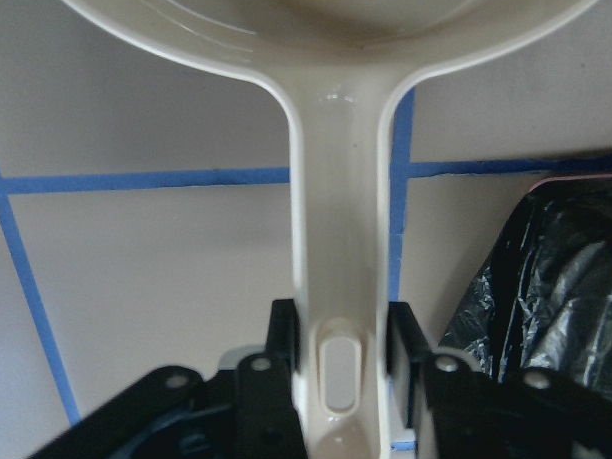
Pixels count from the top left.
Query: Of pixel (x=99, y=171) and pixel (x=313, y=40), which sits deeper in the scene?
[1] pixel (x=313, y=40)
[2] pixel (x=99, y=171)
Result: [2] pixel (x=99, y=171)
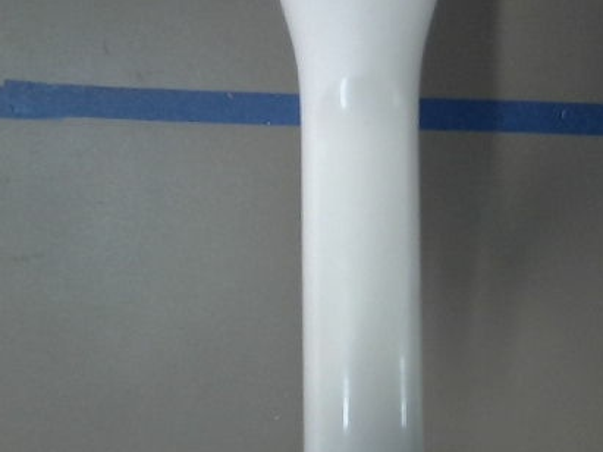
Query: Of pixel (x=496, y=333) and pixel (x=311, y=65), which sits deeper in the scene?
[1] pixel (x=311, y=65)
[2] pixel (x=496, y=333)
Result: [2] pixel (x=496, y=333)
